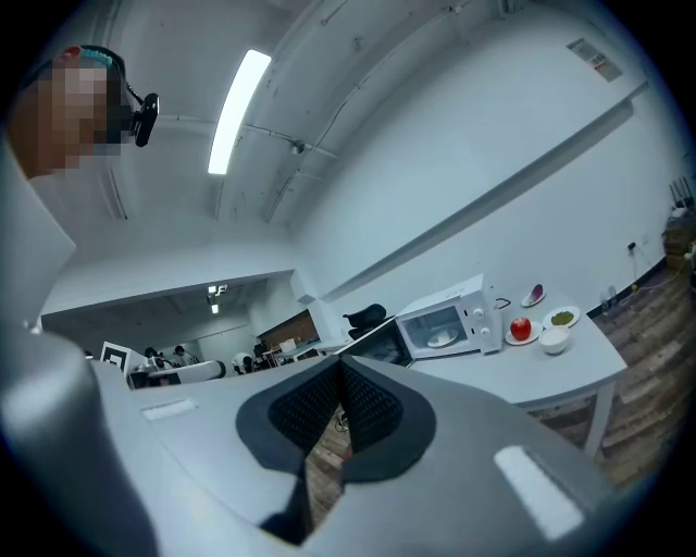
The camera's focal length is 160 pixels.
Input: which of point (475, 357) and point (305, 178) does the camera see from farther away
Output: Point (305, 178) is more distant.
Input: Farther one, point (359, 321) or point (320, 276)?
Output: Point (320, 276) is the more distant one.
Input: Is point (276, 319) or point (328, 251) the nearer one?
Output: Point (328, 251) is the nearer one.
Input: Say the depth of point (253, 269). Use cm.
Output: Roughly 239 cm from the viewpoint.
Input: I need the actual distance from point (359, 321) to point (475, 357), not the on-screen one. Use cm.
Output: ~84 cm
Input: In three-dimensional space, how far apart are point (305, 178) and point (320, 276)? Use cm.
Output: Straight line: 158 cm.
